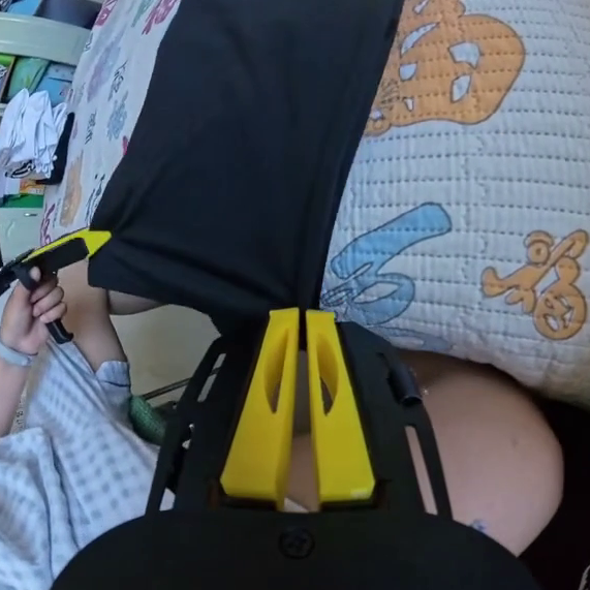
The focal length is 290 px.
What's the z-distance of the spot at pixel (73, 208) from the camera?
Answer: It's 0.442 m away.
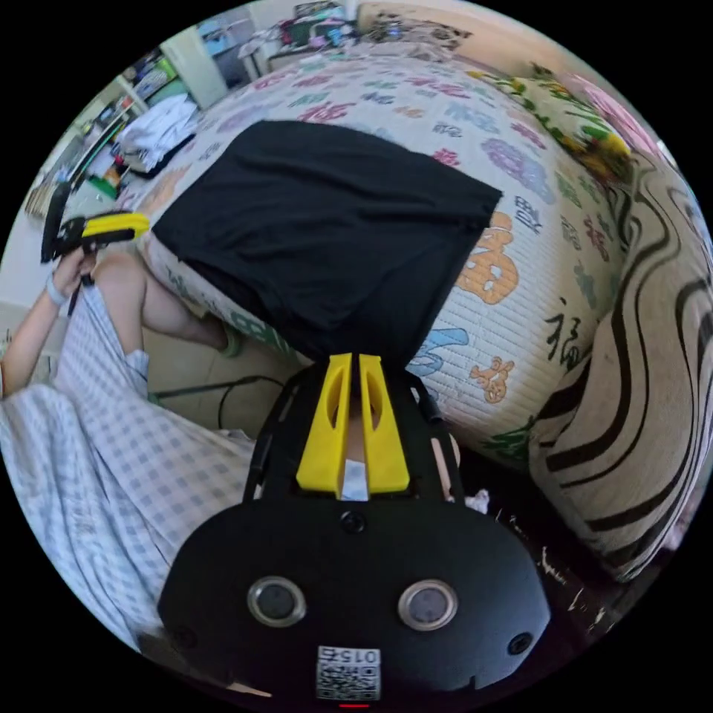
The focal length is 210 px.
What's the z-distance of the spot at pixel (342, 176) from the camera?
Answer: It's 0.196 m away.
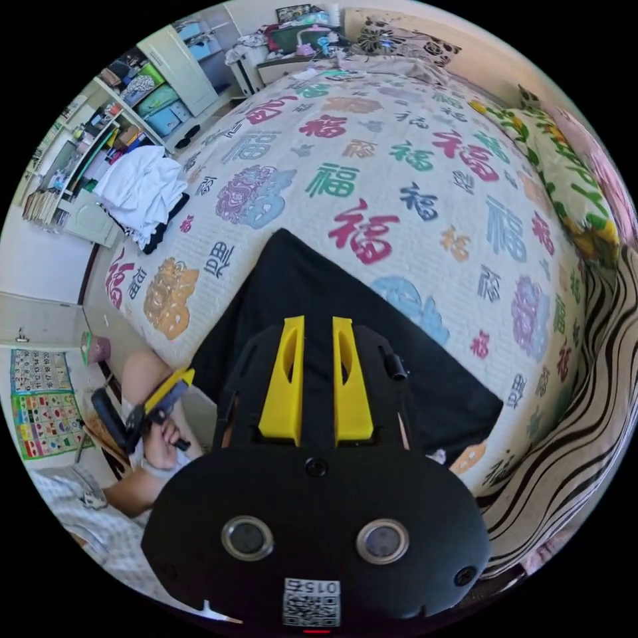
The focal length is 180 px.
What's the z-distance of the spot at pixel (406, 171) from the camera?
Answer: It's 0.248 m away.
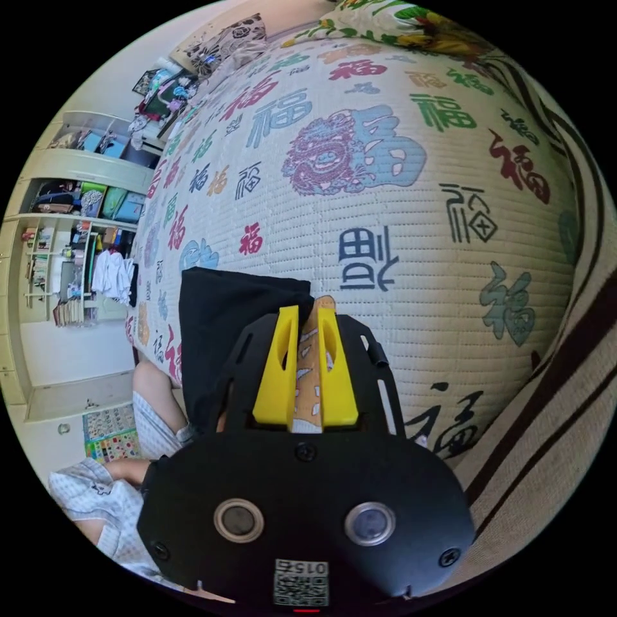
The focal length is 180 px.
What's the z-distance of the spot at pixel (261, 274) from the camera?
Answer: It's 0.207 m away.
